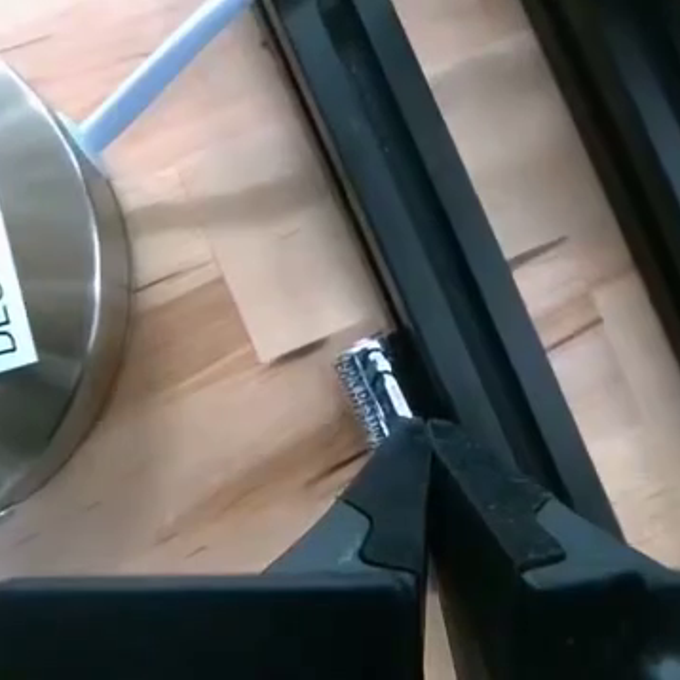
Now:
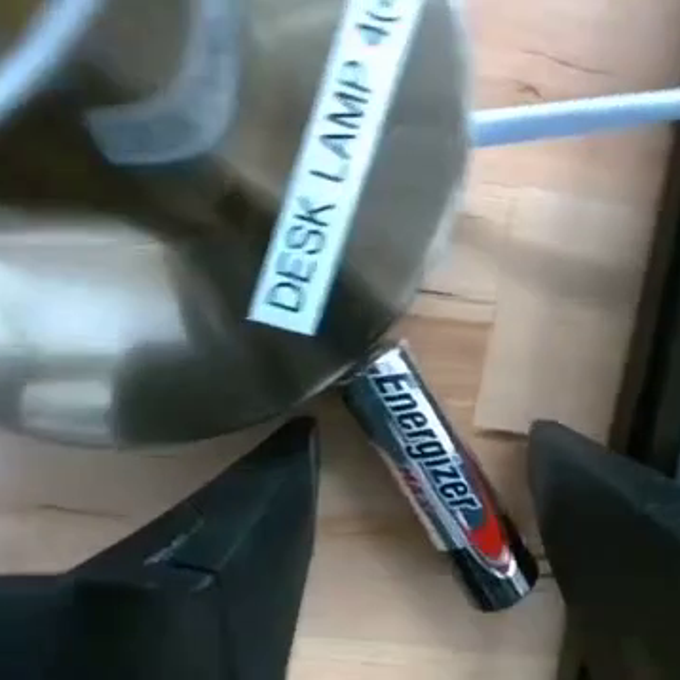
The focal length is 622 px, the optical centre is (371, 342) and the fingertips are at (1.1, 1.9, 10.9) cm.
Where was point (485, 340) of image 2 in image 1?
[227, 291]
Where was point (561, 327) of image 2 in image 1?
[285, 241]
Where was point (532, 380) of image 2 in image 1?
[288, 296]
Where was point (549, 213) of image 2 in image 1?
[213, 165]
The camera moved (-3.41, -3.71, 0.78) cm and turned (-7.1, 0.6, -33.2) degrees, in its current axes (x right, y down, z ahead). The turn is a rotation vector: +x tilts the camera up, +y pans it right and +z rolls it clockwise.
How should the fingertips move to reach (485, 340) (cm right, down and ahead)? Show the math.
Same point in image 1: (227, 291)
Lens distortion: small
With the camera's turn undone = (227, 291) rotated by (7.1, -0.6, 33.2) degrees = (292, 141)
Disparity in y = 141 - 340 = -199 px
Pixels from centre = 141 - 342 = -201 px
Depth = (focal length * move down - pixels from centre * move ahead) / disparity = (622 * (-3.71) - (-201) * 0.78) / (-199) = (-2307.62 - (-156.78)) / (-199) = -2150.84 / (-199) = 10.8 cm
Right of the camera = (x - centre x) * depth / focal length = (485 - 371) * 10.8 / 622 = 2.0 cm
Down from the camera = (y - centre y) * depth / focal length = (340 - 342) * 10.8 / 622 = 0.0 cm
From the fingertips = (right, down, depth) - fingertips = (2.0, 0.0, 10.8) - (1.1, 1.9, 10.9) = (0.9, -1.9, -0.1) cm
Between the fingers? maybe
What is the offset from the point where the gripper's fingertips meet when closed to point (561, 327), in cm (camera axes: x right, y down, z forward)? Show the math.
Same point in image 1: (285, 241)
Lens distortion: small
With the camera's turn undone = (285, 241) rotated by (7.1, -0.6, 33.2) degrees = (370, 130)
Disparity in y = 130 - 327 = -197 px
Pixels from centre = 130 - 342 = -212 px
Depth = (focal length * move down - pixels from centre * move ahead) / disparity = (622 * (-3.71) - (-212) * 0.78) / (-197) = (-2307.62 - (-165.36)) / (-197) = -2142.26 / (-197) = 10.9 cm
Right of the camera = (x - centre x) * depth / focal length = (561 - 371) * 10.9 / 622 = 3.3 cm
Down from the camera = (y - centre y) * depth / focal length = (327 - 342) * 10.9 / 622 = -0.3 cm
From the fingertips = (right, down, depth) - fingertips = (3.3, -0.3, 10.9) - (1.1, 1.9, 10.9) = (2.2, -2.2, 0.0) cm
Between the fingers? no
